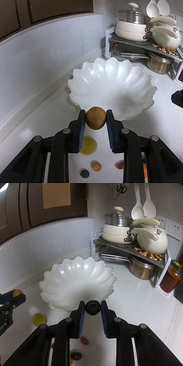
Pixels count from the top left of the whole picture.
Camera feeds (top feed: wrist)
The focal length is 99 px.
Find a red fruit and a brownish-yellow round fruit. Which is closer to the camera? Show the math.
Red fruit: at (119, 165), depth: about 17.3 cm
Brownish-yellow round fruit: at (95, 120), depth: about 10.3 cm
Compare the depths: 10.3 < 17.3
Answer: brownish-yellow round fruit
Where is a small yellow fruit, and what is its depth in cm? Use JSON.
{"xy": [96, 166], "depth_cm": 17.1}
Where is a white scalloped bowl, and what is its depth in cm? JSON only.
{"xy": [111, 81], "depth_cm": 38.8}
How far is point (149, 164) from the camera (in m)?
0.042
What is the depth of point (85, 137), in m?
0.206
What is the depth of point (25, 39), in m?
0.202
